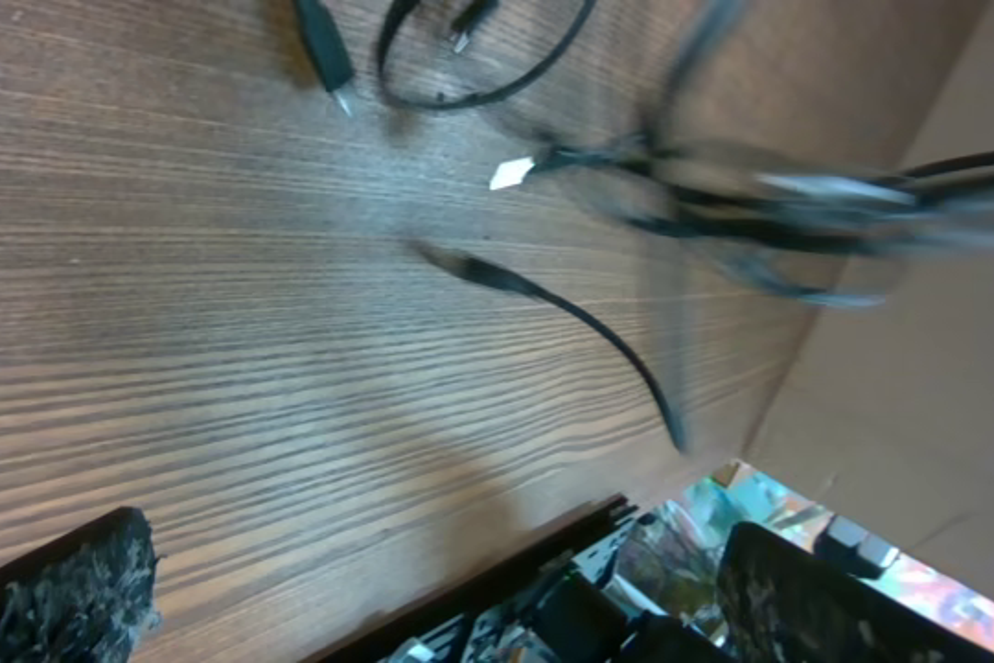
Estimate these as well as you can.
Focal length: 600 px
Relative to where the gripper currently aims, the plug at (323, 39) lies 38 mm left and 73 mm up.
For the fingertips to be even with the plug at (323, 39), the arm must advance 140 mm.
